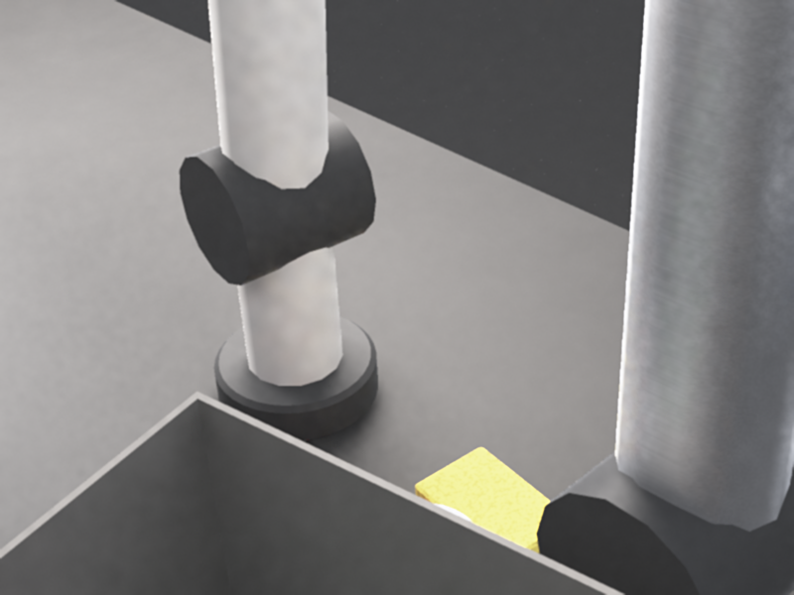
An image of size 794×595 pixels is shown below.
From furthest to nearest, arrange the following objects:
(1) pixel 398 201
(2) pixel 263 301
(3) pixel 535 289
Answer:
(1) pixel 398 201
(3) pixel 535 289
(2) pixel 263 301

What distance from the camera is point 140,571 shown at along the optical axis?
0.681m

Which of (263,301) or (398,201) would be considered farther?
(398,201)

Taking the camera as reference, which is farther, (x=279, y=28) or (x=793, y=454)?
(x=279, y=28)

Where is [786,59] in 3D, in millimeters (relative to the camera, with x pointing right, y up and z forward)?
(141, 86, 479)

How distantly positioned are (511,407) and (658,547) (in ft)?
1.265

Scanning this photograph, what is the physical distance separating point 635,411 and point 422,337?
18.23 inches

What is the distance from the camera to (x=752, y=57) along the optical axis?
48.0cm

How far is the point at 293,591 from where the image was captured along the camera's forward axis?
0.717 metres

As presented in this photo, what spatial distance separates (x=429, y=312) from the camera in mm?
1090

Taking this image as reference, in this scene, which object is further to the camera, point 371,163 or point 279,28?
point 371,163

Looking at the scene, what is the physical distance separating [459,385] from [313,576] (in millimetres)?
340

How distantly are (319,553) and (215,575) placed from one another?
9.0 cm

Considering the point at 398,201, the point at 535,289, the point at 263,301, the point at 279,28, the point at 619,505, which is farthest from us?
the point at 398,201

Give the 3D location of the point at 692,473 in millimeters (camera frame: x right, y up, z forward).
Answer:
(135, -80, 603)

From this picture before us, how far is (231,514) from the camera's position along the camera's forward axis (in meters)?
0.714

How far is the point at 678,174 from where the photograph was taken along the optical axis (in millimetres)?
523

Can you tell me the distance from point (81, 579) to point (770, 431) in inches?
13.14

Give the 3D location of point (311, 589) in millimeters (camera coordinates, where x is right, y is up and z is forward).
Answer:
(-46, -156, 705)

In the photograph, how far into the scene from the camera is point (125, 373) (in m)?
1.043

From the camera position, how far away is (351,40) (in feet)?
10.595

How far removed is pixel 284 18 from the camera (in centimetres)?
78.7

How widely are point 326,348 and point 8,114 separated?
615mm
